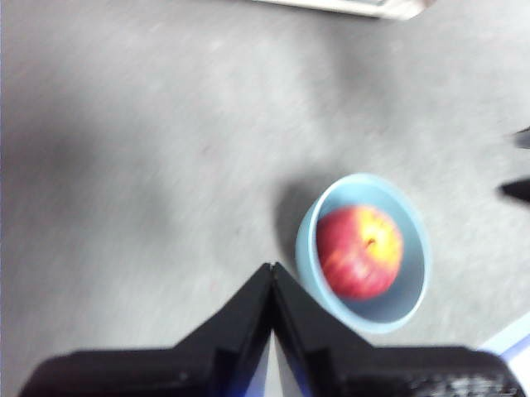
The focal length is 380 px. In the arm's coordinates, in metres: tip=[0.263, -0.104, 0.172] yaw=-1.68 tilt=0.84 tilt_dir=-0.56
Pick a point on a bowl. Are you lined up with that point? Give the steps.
Bowl: at (410, 289)
Going straight down, the gripper lands at: (171, 312)
Error right in the image ≈ 0.186 m
Error up in the image ≈ 0.021 m
Image right, in the arm's axes = (cos(yaw), sin(yaw)) = (cos(-1.68), sin(-1.68)) = (-0.109, -0.994)
Image up, in the arm's axes = (-sin(yaw), cos(yaw)) = (0.994, -0.109)
Move = error right * image right + error up * image up = 0.186 * (-0.109, -0.994) + 0.021 * (0.994, -0.109) = (0.001, -0.187) m
Target = tip + move = (0.263, -0.104) + (0.001, -0.187) = (0.264, -0.291) m
Distance to move = sqrt(0.001^2 + (-0.187)^2) = 0.187 m
Lined up (within 0.02 m)? 0.187 >= 0.02, so no
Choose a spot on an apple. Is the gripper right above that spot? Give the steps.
Apple: at (360, 251)
Going straight down, the gripper lands at: (171, 312)
Error right in the image ≈ 0.124 m
Error up in the image ≈ 0.044 m
Image right, in the arm's axes = (cos(yaw), sin(yaw)) = (cos(-1.68), sin(-1.68)) = (-0.109, -0.994)
Image up, in the arm's axes = (-sin(yaw), cos(yaw)) = (0.994, -0.109)
Move = error right * image right + error up * image up = 0.124 * (-0.109, -0.994) + 0.044 * (0.994, -0.109) = (0.030, -0.128) m
Target = tip + move = (0.263, -0.104) + (0.030, -0.128) = (0.293, -0.232) m
Distance to move = sqrt(0.030^2 + (-0.128)^2) = 0.131 m
Lined up (within 0.02 m)? 0.131 >= 0.02, so no
